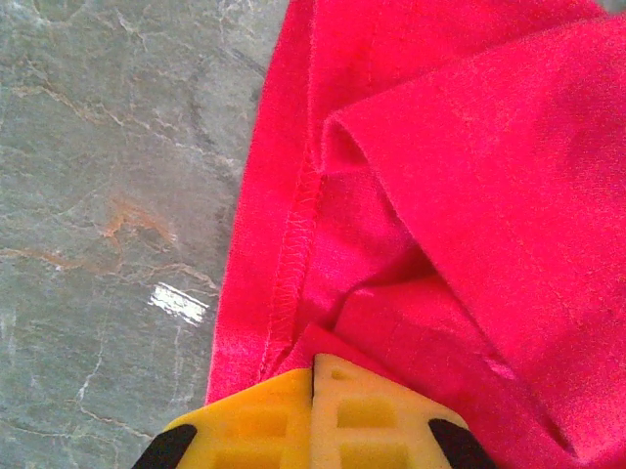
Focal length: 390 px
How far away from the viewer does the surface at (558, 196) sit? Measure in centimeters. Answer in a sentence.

Relative to the camera, the surface at (558, 196) sits at a depth of 7.8 cm.

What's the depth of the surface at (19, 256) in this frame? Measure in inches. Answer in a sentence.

From the lens, the surface at (19, 256) is about 4.0 in away.

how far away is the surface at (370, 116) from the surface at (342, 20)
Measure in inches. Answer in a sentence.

The surface at (342, 20) and the surface at (370, 116) are 1.1 in apart.

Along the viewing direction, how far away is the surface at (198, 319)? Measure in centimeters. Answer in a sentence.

Relative to the camera, the surface at (198, 319) sits at a depth of 10.5 cm.

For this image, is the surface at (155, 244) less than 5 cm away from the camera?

Nope.

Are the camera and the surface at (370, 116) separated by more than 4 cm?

Yep.

